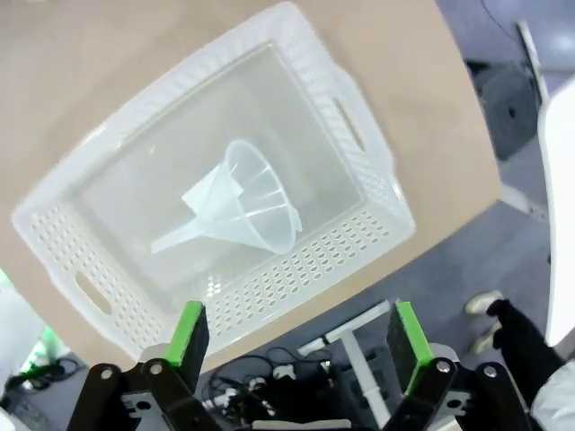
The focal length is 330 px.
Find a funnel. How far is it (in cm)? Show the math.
Pixel: (238, 202)
Edge pixels: (226, 148), (226, 241)
Size in pixels = 241 - 148 = 93 px
Physical size ~ 9.2 cm
Depth = focal length * physical size / size in pixels = 330 * 9.2 / 93 = 32.6 cm
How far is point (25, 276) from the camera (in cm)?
29.6
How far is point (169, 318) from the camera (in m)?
0.34
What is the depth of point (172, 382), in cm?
8.5
